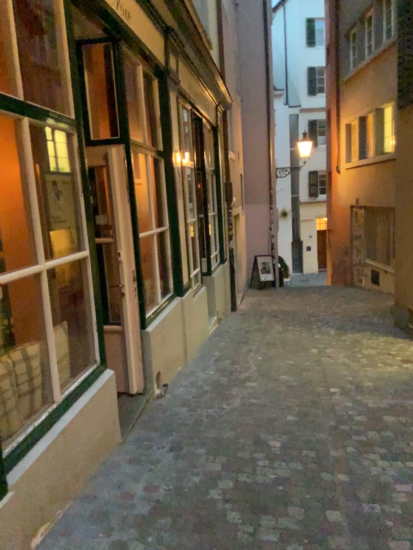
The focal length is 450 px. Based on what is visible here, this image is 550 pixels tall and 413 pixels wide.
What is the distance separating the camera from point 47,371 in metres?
2.37

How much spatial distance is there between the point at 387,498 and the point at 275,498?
0.59 metres

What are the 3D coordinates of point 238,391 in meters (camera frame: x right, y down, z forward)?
(0.30, 1.11, 4.13)

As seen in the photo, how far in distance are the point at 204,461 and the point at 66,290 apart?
53.1 inches

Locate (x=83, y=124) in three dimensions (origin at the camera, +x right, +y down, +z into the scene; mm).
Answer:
(-769, -913, 2867)

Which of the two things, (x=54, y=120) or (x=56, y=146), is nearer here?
(x=54, y=120)

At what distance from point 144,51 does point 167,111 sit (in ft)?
2.74

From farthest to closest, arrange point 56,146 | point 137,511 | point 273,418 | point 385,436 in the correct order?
point 273,418
point 385,436
point 56,146
point 137,511

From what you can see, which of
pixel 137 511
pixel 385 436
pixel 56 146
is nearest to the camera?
pixel 137 511

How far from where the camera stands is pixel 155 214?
14.7 feet

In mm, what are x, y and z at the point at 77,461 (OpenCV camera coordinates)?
(-691, 1042, 2447)

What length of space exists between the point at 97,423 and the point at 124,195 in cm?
176

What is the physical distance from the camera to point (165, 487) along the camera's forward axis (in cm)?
250

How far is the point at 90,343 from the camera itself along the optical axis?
9.68ft

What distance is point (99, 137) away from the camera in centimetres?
328

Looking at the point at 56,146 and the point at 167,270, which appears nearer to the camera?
the point at 56,146

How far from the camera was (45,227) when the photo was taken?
2521mm

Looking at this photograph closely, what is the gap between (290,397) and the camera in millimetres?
3957

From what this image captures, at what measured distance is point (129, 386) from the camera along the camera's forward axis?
385 centimetres

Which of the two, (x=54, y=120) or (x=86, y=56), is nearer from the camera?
(x=54, y=120)

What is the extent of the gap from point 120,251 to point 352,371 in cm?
267

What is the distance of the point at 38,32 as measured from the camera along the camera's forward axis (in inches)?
99.5

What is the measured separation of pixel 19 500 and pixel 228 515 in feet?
3.22
